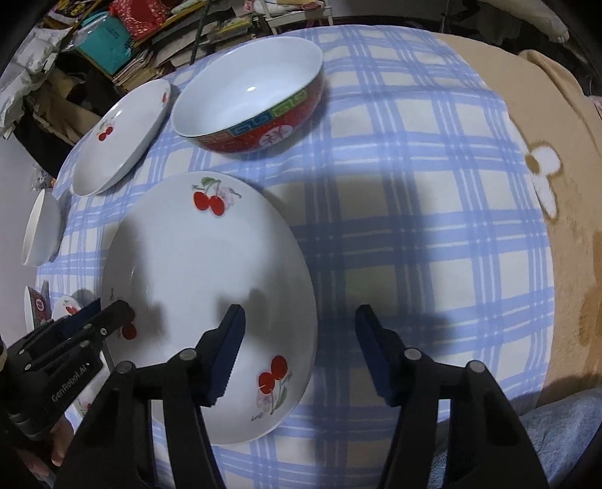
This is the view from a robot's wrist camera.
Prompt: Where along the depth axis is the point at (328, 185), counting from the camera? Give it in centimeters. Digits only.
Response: 14.0

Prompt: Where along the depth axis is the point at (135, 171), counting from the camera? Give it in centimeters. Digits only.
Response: 19.4

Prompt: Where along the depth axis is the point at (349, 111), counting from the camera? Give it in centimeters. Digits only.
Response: 14.2

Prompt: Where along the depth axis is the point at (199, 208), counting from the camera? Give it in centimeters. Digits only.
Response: 15.5

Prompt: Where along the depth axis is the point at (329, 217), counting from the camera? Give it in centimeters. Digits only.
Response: 13.7

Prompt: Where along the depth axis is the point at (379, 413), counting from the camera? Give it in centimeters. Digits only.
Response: 10.8

